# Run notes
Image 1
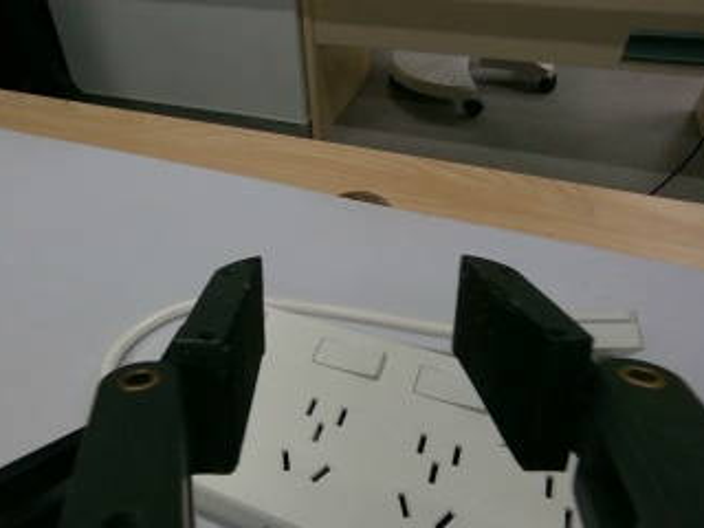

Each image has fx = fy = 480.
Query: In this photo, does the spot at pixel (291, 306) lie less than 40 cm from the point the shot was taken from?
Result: yes
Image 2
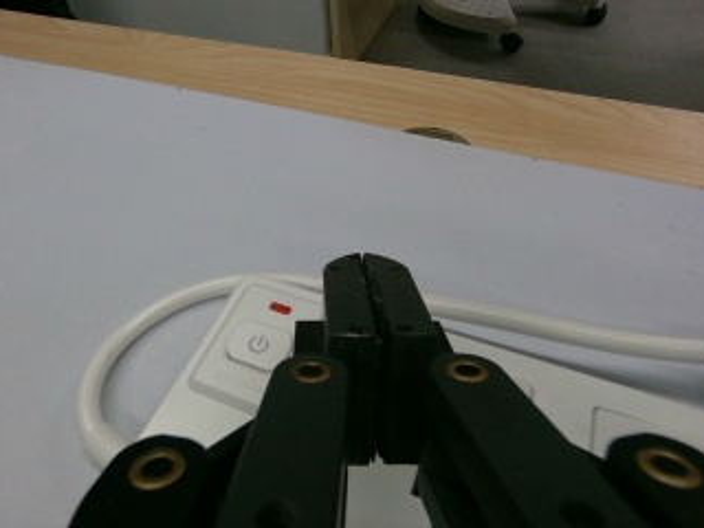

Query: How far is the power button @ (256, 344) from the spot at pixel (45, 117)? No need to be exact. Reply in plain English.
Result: Around 22 cm, point to point.
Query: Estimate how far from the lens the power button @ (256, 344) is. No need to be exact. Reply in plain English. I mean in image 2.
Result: About 13 cm.
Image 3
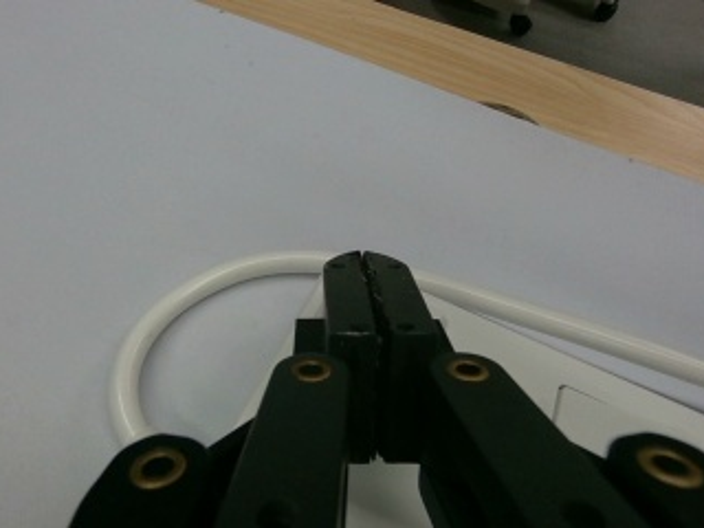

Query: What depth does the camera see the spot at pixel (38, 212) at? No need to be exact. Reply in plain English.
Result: It's roughly 15 cm from the lens.
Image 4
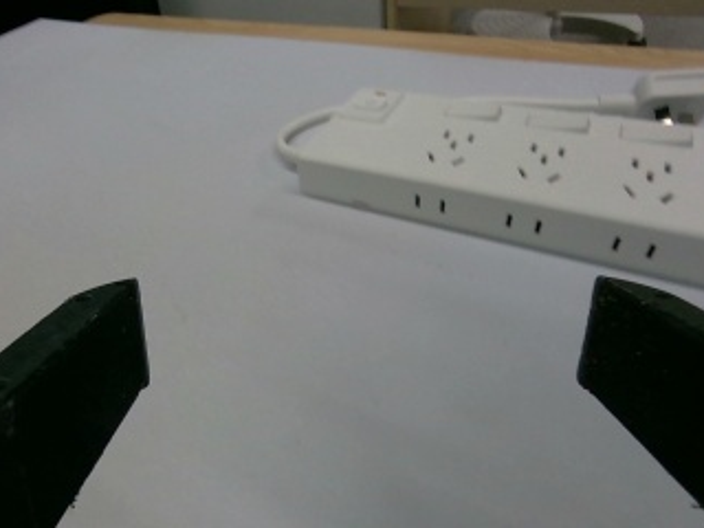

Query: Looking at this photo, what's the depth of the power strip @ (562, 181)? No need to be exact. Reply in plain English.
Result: I'd say 22 cm.
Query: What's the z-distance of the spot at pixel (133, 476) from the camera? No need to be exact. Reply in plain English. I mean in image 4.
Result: 16 cm or so.
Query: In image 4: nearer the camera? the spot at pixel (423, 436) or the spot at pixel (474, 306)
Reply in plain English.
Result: Closer: the spot at pixel (423, 436)
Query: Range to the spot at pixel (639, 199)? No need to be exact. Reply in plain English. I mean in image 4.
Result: Approximately 21 cm.
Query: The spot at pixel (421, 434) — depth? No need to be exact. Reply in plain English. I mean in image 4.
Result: Somewhere near 17 cm.
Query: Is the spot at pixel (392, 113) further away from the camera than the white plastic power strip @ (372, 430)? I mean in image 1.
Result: yes
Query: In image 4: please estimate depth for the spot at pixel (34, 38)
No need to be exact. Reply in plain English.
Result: Looks like 54 cm.
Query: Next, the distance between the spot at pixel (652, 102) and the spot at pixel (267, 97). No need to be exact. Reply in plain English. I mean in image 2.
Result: I'd say 143 cm.
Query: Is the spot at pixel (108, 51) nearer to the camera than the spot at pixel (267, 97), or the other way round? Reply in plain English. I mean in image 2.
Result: The spot at pixel (267, 97) is closer to the camera.
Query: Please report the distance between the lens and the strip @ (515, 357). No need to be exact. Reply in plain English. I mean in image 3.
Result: 12 cm or so.
